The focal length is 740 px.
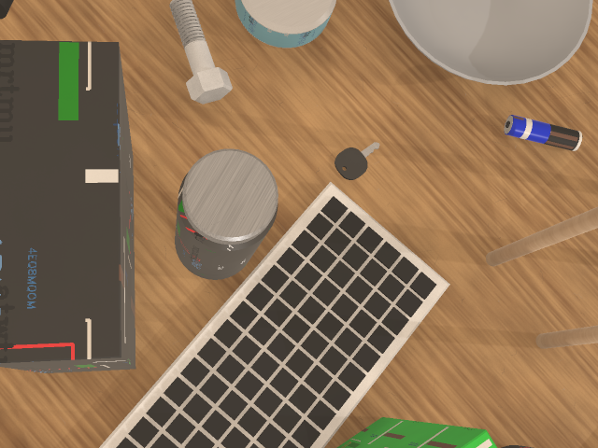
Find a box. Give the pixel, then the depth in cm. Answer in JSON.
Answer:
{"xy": [59, 210], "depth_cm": 37.6}

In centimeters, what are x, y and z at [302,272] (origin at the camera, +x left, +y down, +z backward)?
(-0.3, 3.8, -58.8)

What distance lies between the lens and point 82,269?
37.2cm

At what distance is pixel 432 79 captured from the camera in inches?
26.18

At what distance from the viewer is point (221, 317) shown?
1.875 ft

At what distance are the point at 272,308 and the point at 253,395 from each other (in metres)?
0.068

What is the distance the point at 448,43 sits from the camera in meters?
0.671

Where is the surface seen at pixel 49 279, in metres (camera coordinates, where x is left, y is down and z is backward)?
(0.125, 0.028, -0.368)

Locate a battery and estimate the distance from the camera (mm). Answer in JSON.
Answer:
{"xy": [543, 133], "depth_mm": 653}

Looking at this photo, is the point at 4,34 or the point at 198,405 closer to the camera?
the point at 198,405

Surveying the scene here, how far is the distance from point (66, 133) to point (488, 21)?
0.443 meters

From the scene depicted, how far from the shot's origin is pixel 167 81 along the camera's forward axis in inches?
24.42

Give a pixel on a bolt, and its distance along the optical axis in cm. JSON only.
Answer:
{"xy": [199, 56], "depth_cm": 60.3}

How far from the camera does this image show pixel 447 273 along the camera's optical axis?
24.70 inches

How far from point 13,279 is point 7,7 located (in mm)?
221

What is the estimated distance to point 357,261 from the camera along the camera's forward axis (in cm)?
59.8

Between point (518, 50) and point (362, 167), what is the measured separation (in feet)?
0.612

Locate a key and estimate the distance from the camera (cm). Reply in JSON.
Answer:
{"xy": [353, 161], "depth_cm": 63.1}

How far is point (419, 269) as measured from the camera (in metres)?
0.606

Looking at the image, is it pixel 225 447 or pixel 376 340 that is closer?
pixel 225 447

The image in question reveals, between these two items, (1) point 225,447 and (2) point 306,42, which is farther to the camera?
(2) point 306,42
